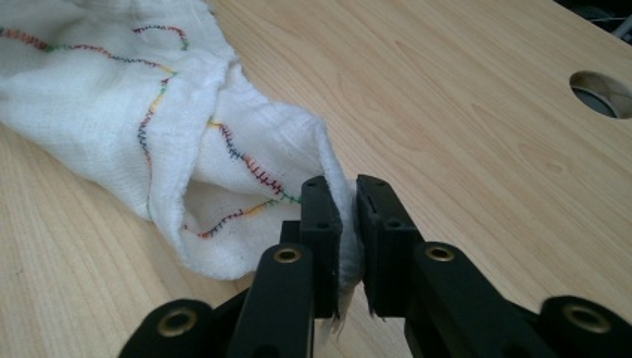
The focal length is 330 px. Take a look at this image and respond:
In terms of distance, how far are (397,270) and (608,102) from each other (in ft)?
0.947

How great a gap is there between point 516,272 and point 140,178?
0.184m

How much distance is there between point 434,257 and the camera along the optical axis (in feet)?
0.224

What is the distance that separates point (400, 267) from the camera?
0.243 ft

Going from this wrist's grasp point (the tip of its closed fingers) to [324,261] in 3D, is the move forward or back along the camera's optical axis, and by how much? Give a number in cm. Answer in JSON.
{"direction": "back", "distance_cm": 3.9}

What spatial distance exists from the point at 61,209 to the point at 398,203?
15.5cm

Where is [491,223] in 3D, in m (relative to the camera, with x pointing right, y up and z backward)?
(0.093, -0.024, -0.172)

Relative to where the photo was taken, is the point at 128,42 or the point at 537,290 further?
the point at 128,42

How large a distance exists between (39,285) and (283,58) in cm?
18.0

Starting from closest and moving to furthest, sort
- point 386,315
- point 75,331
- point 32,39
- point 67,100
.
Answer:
point 386,315 < point 75,331 < point 67,100 < point 32,39

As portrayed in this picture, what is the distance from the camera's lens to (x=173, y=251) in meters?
0.143

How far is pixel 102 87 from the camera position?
161 mm

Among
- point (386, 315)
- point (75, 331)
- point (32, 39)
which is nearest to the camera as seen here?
point (386, 315)

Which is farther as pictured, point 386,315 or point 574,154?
point 574,154

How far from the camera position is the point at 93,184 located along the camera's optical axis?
0.159 metres

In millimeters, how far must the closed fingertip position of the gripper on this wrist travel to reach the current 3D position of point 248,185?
36

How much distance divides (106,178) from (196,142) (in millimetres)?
49

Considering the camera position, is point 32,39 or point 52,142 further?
point 32,39

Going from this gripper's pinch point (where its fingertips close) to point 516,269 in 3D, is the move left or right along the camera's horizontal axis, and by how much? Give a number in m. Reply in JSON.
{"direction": "right", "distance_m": 0.091}

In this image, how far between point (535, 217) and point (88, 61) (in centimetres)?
25.4

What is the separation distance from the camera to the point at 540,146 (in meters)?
0.205

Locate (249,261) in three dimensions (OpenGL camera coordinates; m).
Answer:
(-0.027, -0.034, -0.132)

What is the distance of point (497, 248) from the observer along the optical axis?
0.539ft

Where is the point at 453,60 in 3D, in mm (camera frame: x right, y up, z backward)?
(104, 89, -241)

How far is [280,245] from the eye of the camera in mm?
71

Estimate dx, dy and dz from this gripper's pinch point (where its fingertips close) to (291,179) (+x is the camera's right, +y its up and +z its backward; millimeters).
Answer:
(-17, 6, -5)

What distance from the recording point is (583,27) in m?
0.287
